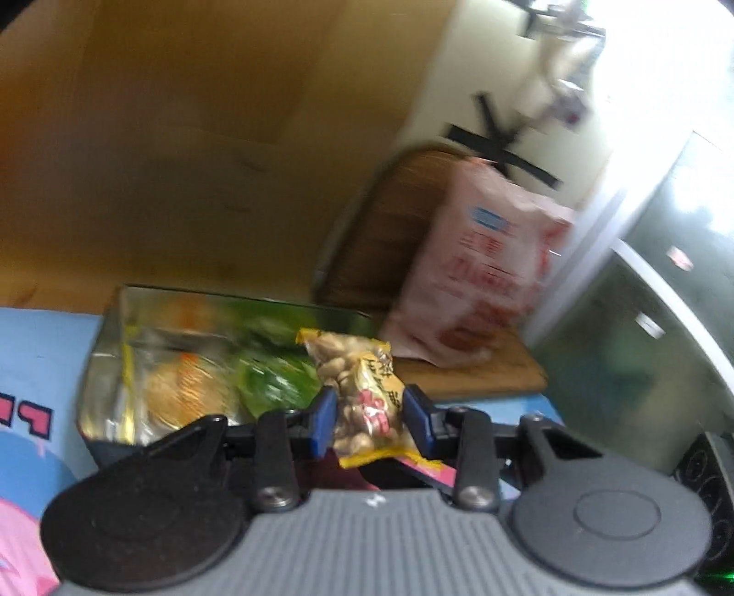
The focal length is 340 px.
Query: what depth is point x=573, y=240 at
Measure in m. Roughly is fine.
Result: 0.50 m
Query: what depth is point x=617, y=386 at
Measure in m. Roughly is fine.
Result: 0.45 m
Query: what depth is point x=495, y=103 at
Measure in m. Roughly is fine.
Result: 0.30 m
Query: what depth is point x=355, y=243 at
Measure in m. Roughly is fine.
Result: 0.36 m
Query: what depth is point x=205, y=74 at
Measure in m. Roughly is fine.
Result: 0.17 m
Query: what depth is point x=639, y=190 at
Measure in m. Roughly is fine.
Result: 0.39 m
